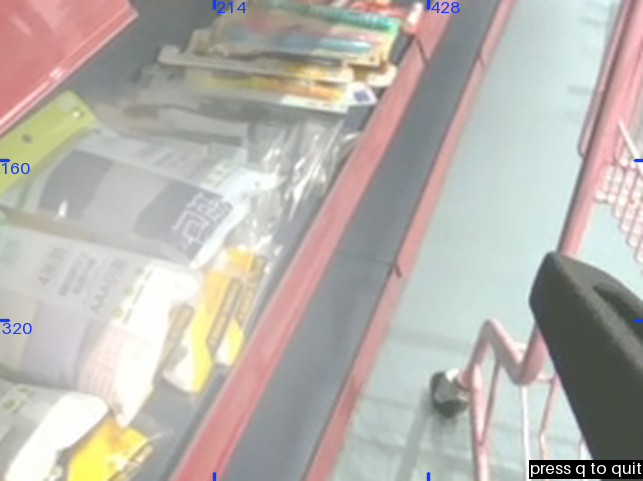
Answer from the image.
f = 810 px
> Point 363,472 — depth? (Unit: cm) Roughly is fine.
Approx. 121 cm.
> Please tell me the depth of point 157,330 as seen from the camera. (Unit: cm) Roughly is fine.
Approx. 61 cm.
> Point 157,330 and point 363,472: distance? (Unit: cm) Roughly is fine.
Approx. 68 cm.
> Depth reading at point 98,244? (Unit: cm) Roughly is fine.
Approx. 66 cm.
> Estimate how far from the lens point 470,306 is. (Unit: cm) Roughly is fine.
Approx. 151 cm.
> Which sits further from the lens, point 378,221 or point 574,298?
Point 378,221.
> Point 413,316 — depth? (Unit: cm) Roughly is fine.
Approx. 147 cm.
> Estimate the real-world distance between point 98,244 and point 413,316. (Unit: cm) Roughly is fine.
Approx. 89 cm.
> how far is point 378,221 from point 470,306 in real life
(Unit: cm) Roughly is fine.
Approx. 22 cm.
